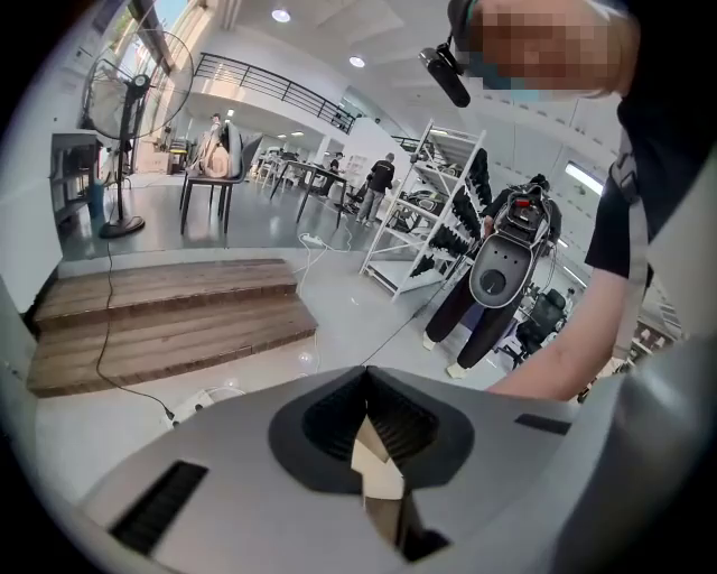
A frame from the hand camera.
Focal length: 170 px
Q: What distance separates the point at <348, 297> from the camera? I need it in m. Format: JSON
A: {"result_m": 1.63}
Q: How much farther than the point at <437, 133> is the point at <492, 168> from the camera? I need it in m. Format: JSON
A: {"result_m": 1.41}
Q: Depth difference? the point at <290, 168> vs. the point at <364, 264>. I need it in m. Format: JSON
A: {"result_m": 1.13}
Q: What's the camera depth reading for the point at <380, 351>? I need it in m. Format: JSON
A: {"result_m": 1.21}
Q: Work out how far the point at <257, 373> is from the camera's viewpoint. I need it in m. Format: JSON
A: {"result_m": 0.72}
